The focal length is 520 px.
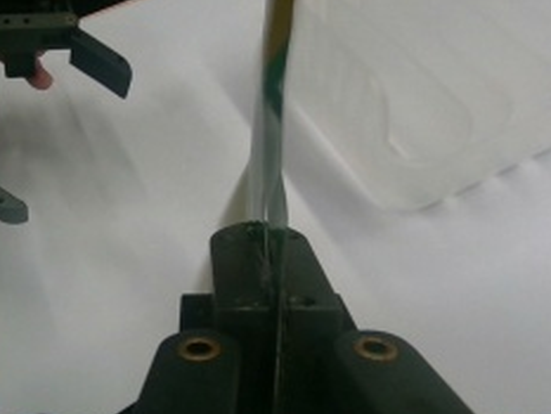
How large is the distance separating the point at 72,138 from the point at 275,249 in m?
0.294

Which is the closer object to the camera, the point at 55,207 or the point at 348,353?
the point at 348,353

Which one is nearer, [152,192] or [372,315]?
[372,315]

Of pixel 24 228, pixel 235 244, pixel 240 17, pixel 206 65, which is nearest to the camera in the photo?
pixel 235 244

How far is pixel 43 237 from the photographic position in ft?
0.979

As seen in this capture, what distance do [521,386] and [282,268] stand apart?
7.71 inches

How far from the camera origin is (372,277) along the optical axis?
27.3 centimetres

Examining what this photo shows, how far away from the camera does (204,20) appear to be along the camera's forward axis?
1.368 feet

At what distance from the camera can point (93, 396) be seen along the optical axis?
0.791ft

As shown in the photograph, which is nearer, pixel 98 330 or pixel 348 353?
pixel 348 353

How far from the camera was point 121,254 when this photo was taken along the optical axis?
0.947 ft

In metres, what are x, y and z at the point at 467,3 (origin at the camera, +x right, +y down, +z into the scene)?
(0.120, -0.129, 0.352)

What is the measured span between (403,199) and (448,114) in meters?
0.067

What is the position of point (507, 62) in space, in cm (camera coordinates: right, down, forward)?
(13.5, -8.5, 32.7)

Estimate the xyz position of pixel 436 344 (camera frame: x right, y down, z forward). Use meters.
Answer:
(0.075, 0.065, 0.251)

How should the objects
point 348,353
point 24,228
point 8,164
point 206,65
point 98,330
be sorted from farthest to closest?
1. point 206,65
2. point 8,164
3. point 24,228
4. point 98,330
5. point 348,353

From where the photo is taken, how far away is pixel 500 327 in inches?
10.02

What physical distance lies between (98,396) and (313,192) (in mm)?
163

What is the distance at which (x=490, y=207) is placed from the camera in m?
0.295

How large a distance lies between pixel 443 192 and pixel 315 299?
0.726 feet

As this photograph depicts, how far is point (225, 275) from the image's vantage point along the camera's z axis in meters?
0.088

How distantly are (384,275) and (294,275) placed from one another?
0.193m

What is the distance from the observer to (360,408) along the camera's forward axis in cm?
6.2
